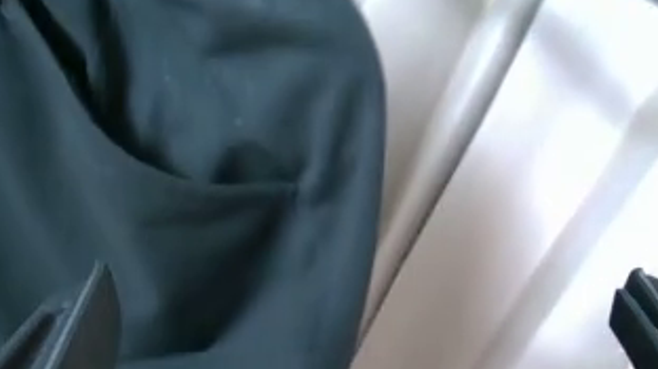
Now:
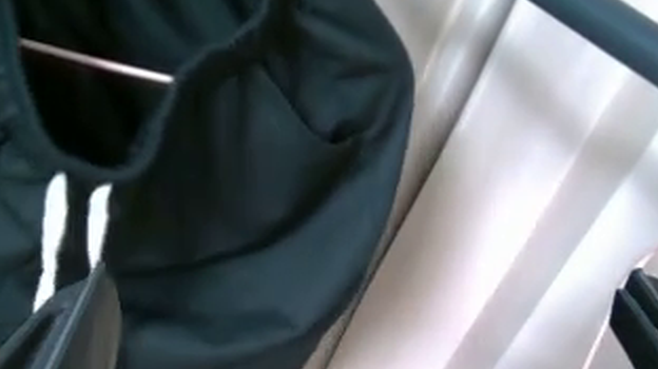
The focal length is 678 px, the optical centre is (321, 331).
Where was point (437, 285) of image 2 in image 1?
[476, 268]
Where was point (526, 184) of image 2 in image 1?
[571, 160]
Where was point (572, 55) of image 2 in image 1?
[623, 20]
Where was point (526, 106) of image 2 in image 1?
[572, 76]
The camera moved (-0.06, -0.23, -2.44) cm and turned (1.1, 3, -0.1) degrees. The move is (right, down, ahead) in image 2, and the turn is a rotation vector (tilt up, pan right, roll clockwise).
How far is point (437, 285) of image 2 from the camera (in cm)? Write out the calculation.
Same point in image 1: (476, 268)
Lens distortion: small
With the camera's turn undone = (476, 268) rotated by (-1.1, -3, 0.1) degrees = (439, 282)
Disparity in y = 282 - 285 = -3 px, too small to triangulate
Depth by eye ≈ 85.3 cm
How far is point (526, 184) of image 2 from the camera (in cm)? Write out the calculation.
Same point in image 1: (571, 160)
Lens distortion: small
With the camera's turn undone = (571, 160) rotated by (-1.1, -3, 0.1) degrees = (531, 177)
Disparity in y = 177 - 184 = -7 px, too small to triangulate
Depth by eye ≈ 73.2 cm
